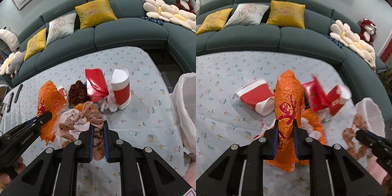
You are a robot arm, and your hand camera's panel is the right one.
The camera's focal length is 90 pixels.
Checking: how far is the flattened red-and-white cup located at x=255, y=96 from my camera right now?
195 mm
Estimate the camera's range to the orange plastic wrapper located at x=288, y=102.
105 mm
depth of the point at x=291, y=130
100 mm
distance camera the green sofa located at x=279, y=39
632 mm
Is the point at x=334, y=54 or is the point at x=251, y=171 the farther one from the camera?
The point at x=334, y=54
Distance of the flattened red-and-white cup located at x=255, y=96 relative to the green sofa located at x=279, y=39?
641 mm
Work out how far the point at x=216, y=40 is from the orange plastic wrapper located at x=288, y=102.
875 mm
